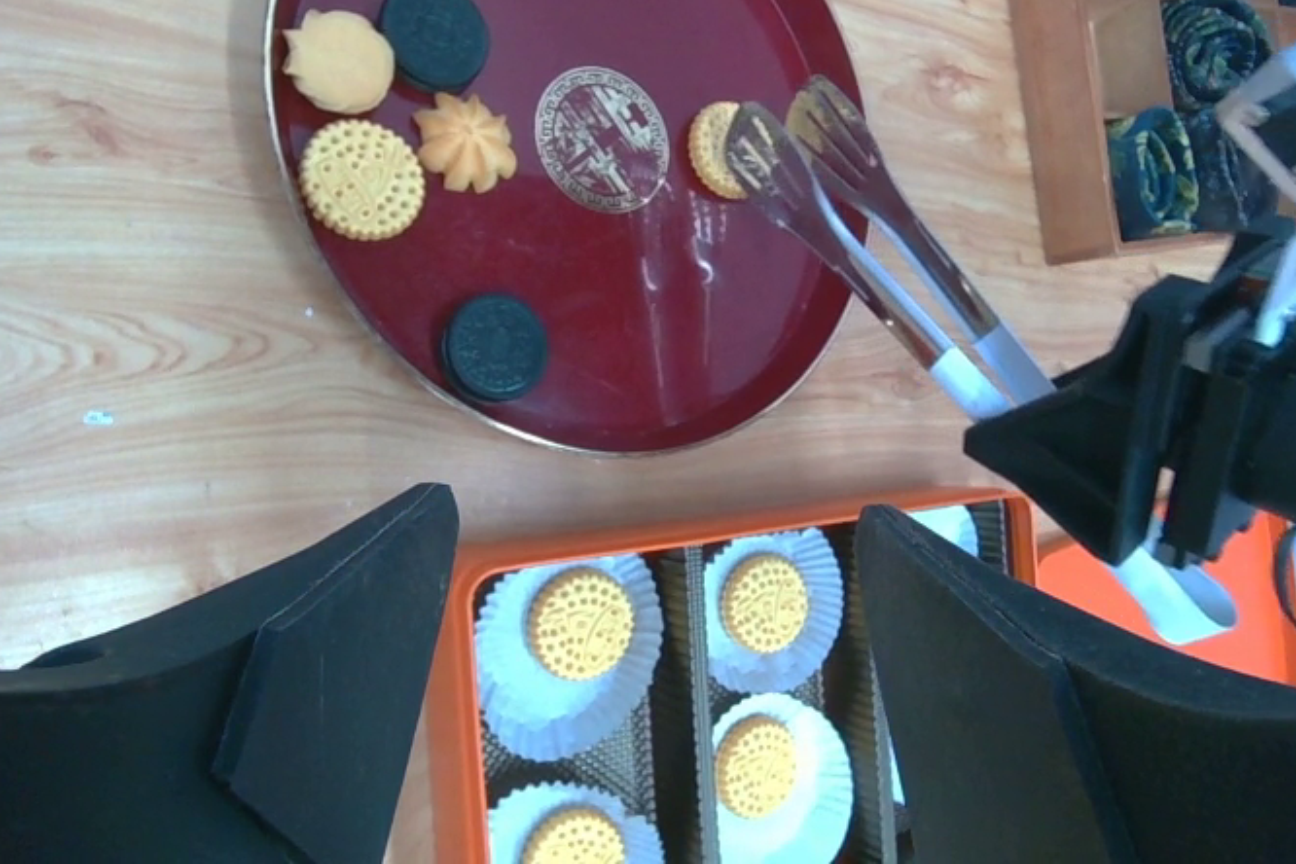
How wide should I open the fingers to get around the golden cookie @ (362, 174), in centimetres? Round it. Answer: 5
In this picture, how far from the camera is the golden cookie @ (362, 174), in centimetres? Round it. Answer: 34
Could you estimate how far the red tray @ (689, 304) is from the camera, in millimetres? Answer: 421
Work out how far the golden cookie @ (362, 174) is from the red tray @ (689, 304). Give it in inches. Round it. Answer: 6
